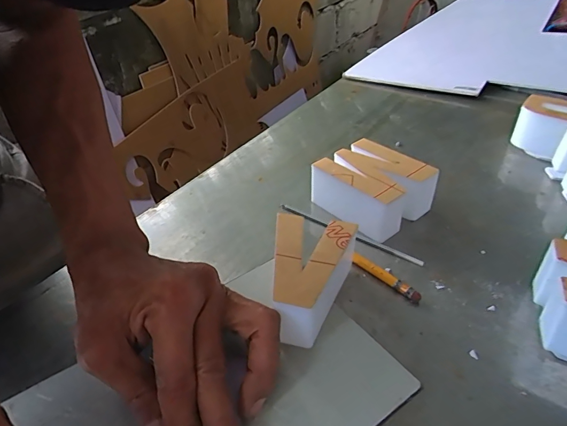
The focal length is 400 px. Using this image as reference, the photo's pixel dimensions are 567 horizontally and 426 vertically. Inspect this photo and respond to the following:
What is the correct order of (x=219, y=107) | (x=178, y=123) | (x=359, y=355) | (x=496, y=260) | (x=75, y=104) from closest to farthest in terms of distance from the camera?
(x=359, y=355), (x=75, y=104), (x=496, y=260), (x=178, y=123), (x=219, y=107)

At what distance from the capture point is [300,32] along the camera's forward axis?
166.9cm

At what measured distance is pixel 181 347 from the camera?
0.671 ft

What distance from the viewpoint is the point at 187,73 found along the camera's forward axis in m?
1.195

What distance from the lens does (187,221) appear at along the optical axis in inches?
14.47

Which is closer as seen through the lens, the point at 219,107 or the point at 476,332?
the point at 476,332

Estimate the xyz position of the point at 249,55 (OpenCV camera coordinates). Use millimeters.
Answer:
(-123, -565, 1422)

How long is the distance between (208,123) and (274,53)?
1.509ft

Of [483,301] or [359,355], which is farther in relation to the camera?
[483,301]

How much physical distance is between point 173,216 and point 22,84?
160 mm

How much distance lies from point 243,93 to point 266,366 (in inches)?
52.73

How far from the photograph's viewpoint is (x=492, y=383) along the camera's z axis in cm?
23.9

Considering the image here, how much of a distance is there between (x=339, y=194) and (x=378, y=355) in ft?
0.466

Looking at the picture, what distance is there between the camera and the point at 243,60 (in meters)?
1.402

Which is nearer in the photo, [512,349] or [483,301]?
[512,349]

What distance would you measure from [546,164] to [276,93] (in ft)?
4.325

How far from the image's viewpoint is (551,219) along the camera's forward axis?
360 millimetres

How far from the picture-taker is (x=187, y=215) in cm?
37.5

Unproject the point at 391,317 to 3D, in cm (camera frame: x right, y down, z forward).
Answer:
(7.4, 7.1, 27.5)

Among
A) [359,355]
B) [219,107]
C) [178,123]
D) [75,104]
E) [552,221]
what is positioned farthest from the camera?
[219,107]

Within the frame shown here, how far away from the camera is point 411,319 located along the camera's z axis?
0.901 ft

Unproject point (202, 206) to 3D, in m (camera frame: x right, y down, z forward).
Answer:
(-0.081, -0.007, 0.390)

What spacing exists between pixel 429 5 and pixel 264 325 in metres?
1.985
